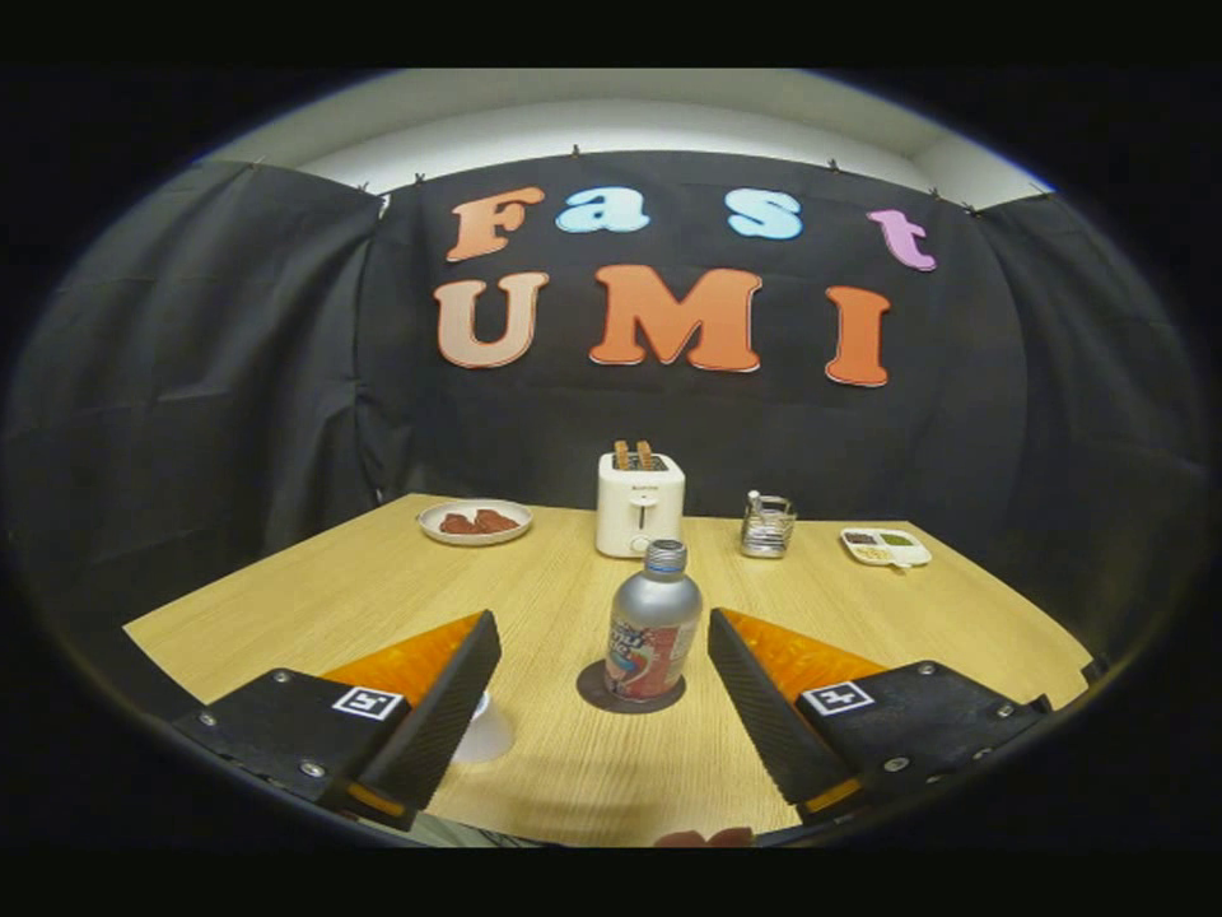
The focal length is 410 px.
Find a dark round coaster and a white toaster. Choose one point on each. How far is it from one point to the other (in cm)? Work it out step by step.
Dark round coaster: at (593, 679), depth: about 37.6 cm
White toaster: at (638, 492), depth: about 64.2 cm
Offset across the image: about 22.2 cm
Depth offset = 64.2 - 37.6 = 26.6 cm
Total distance = sqrt(offset across the image^2 + depth offset^2) = sqrt(22.2^2 + 26.6^2) = 34.6 cm
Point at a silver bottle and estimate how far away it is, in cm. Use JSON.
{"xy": [656, 600], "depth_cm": 29.4}
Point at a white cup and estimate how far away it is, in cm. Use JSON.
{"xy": [485, 740], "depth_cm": 23.0}
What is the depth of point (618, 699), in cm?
34.4
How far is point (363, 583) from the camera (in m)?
0.530
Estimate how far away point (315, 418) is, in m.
0.890
